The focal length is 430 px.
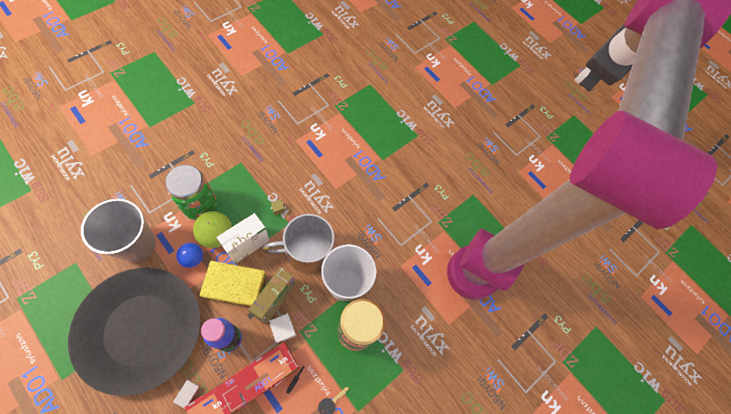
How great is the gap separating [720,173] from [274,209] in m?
0.966

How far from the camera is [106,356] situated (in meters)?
0.684

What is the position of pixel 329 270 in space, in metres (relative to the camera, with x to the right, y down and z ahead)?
(-0.061, 0.108, 0.739)

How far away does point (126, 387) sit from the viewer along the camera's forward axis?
0.658 m

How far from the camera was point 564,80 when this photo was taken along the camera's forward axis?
1.008 meters

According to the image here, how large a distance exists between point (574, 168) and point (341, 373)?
500 mm

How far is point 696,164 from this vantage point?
33.7 centimetres

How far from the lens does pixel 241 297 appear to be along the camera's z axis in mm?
719

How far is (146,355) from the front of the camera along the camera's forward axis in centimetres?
69.2

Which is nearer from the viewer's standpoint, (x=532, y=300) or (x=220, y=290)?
(x=220, y=290)

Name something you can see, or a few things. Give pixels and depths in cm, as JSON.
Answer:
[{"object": "block", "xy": [186, 393], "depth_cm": 67.1}, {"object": "mug", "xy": [304, 242], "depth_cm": 79.0}, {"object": "bottle", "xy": [221, 335], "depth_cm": 60.6}]

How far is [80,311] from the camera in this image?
68.9 centimetres

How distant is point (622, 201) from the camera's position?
35.9 cm

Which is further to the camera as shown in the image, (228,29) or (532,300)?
(228,29)

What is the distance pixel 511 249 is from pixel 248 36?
737mm

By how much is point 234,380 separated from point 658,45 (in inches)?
27.28

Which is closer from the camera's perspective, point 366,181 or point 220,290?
point 220,290

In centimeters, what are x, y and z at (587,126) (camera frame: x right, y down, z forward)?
(49.5, -18.0, 96.4)
